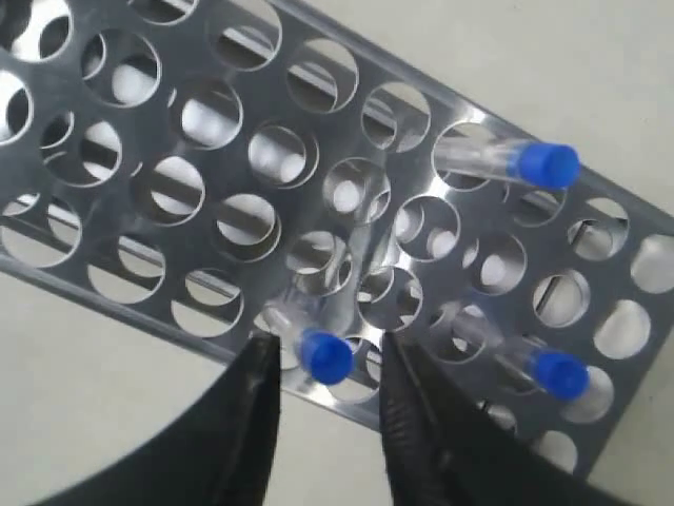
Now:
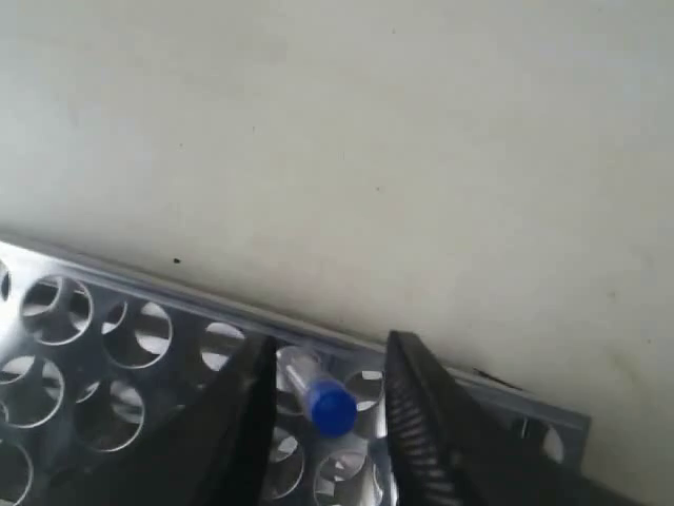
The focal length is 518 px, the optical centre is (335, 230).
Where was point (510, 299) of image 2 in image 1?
[613, 153]
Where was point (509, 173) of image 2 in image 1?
[648, 24]
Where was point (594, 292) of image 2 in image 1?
out of view
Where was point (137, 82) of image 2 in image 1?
out of view
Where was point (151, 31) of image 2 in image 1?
out of view
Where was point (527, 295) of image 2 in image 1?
[629, 153]
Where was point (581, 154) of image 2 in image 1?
out of view
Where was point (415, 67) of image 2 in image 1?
out of view
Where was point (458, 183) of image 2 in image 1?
[597, 23]
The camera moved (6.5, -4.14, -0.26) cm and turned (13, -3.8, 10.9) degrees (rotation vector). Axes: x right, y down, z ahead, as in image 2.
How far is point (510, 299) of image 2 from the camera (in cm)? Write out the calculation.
Match in image 1: (613, 153)
Lens distortion: small
With the camera's turn undone = (613, 153) rotated by (-13, 3.8, -10.9) degrees = (644, 214)
Parallax in x = 644 - 510 = 134 px
Pixels from centre = 644 - 335 = 309 px
Depth = (focal length × move right - pixels from centre × move ahead) / parallax = (518 × 6.5 - 309 × (-0.26)) / 134 = (3367 - (-80.34)) / 134 = 3447.34 / 134 = 25.7 cm
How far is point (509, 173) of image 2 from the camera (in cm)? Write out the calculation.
Match in image 1: (648, 24)
Lens distortion: small
With the camera's turn undone = (648, 24) rotated by (-13, 3.8, -10.9) degrees = (638, 90)
Parallax in x = 638 - 509 = 129 px
Pixels from centre = 638 - 335 = 303 px
Depth = (focal length × move right - pixels from centre × move ahead) / parallax = (518 × 6.5 - 303 × (-0.26)) / 129 = (3367 - (-78.78)) / 129 = 3445.78 / 129 = 26.7 cm
